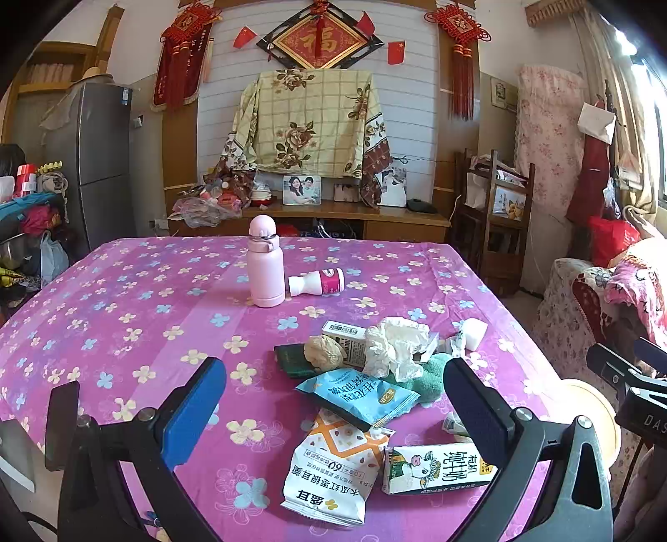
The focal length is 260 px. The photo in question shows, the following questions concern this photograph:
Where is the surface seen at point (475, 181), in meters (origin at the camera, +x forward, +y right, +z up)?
(1.385, 0.927, 0.681)

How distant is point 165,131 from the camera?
138.9cm

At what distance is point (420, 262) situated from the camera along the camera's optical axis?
0.713 meters

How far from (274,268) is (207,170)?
1.620 m

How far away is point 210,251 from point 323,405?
2.165ft

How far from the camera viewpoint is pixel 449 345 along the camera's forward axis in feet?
1.144

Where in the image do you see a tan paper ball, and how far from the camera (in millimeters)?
[323, 352], 304 millimeters

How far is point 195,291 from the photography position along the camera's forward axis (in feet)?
1.698

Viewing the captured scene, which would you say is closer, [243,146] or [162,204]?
[243,146]

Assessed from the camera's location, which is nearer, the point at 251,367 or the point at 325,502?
the point at 325,502

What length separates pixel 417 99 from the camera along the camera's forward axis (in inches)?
53.93

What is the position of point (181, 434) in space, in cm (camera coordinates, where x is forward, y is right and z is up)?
(6.4, -5.1, -4.9)

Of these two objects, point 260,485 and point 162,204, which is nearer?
point 260,485

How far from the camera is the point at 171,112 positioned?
131.8 cm

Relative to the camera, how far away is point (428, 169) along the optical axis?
160.9 centimetres

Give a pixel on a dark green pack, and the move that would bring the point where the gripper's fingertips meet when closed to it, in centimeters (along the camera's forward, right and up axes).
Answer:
[291, 360], offset (19.4, -5.4, -6.2)

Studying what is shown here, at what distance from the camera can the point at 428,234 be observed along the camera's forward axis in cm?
151.6

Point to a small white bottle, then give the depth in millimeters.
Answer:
(318, 282), 499 millimeters

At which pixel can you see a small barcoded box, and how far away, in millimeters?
(345, 335), 334 millimeters

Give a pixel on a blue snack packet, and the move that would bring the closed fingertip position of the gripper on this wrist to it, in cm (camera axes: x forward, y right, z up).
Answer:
[358, 396], offset (12.7, 2.8, -8.4)

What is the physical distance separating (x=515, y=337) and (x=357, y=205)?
4.658 ft

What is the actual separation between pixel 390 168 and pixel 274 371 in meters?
1.674
